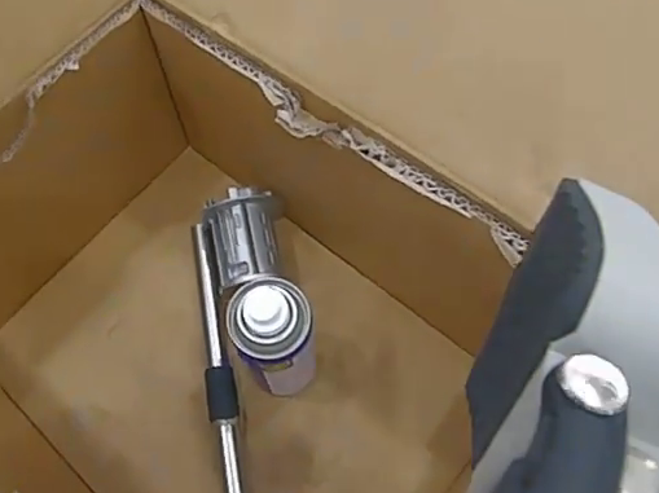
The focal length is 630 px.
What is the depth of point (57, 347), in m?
0.426
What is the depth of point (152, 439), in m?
0.392
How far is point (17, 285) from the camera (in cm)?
42.3
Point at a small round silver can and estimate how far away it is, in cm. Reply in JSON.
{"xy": [271, 320], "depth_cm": 30.4}
